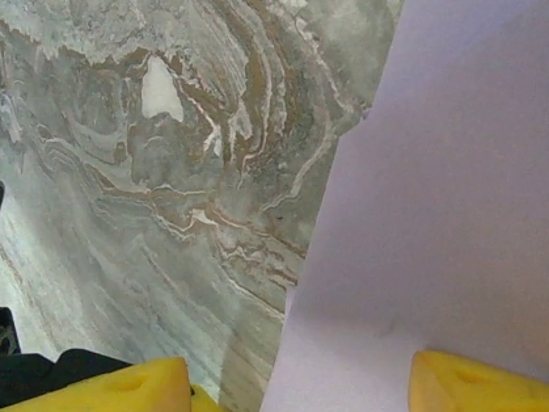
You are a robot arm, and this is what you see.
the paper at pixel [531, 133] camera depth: 7 centimeters
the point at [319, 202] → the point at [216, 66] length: 4 centimeters
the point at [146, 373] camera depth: 8 centimeters
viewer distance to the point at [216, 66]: 12 centimeters
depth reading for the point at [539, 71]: 7 centimeters
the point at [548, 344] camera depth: 8 centimeters
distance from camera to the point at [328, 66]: 10 centimeters
